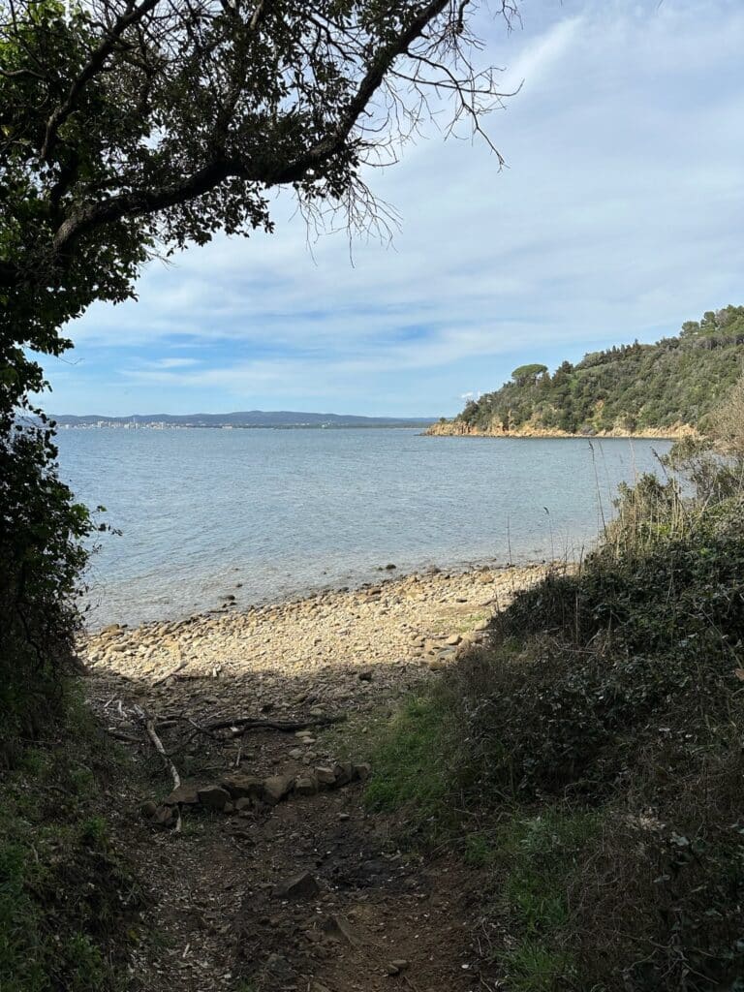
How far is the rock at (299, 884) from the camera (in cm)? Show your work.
Endpoints: (275, 896), (316, 877)
Physical span ≈ 27.3 cm
Span in the image = √((316 − 275)² + (896 − 877)²) = 45 px
Focal length ≈ 630 px
Distance from the camera = focal length × physical span ÷ span in the image = 630 × 27.3 ÷ 45 = 382.2 cm
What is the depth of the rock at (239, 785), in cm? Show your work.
Endpoints: (220, 784), (262, 784)
Physical span ≈ 35.1 cm
Span in the image = 262 − 220 = 42 px
Distance from the camera = focal length × physical span ÷ span in the image = 630 × 35.1 ÷ 42 = 526.5 cm
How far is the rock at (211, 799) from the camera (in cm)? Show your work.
Endpoints: (197, 798), (230, 798)
Physical span ≈ 26.3 cm
Span in the image = 230 − 197 = 33 px
Distance from the camera = focal length × physical span ÷ span in the image = 630 × 26.3 ÷ 33 = 502.1 cm
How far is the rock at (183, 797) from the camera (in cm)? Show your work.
Endpoints: (165, 800), (198, 800)
Physical span ≈ 26.2 cm
Span in the image = 198 − 165 = 33 px
Distance from the camera = focal length × physical span ÷ span in the image = 630 × 26.2 ÷ 33 = 500.2 cm
